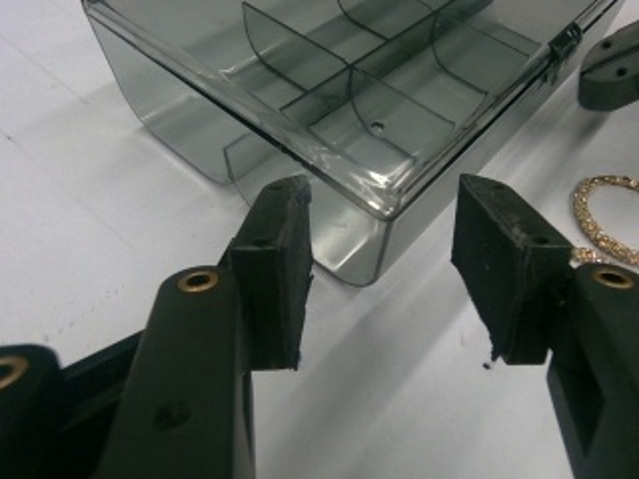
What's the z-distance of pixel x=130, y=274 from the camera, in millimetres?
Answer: Approx. 141 mm
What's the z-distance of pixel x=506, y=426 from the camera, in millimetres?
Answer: Approx. 115 mm
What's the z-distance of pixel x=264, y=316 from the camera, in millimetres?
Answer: Approx. 71 mm
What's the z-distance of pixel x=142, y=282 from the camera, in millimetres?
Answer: Approx. 139 mm
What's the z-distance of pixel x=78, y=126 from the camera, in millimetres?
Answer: Approx. 177 mm
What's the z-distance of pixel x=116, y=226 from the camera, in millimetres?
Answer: Approx. 151 mm
